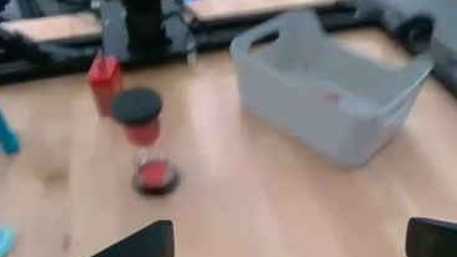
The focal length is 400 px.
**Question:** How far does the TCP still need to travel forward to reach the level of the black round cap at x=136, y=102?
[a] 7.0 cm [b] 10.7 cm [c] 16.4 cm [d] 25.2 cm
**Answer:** d

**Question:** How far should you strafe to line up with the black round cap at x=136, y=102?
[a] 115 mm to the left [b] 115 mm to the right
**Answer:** a

